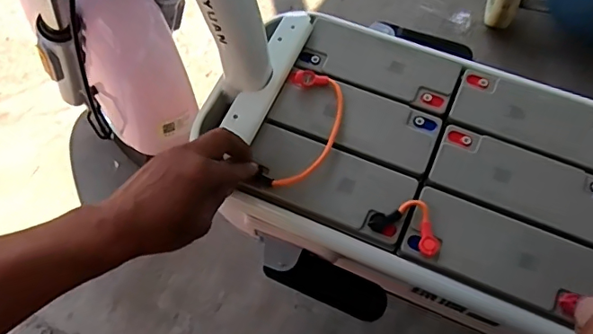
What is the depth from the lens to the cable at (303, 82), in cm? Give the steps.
Edge pixels: (320, 74), (280, 187)
True size across the view: about 11.9 cm
Apparent size = sqrt((320 - 280)^2 + (187 - 74)^2) = 120 px
Focal length: about 500 px
Distance from the camera = focal length * true size / apparent size = 500 * 11.9 / 120 = 49.6 cm
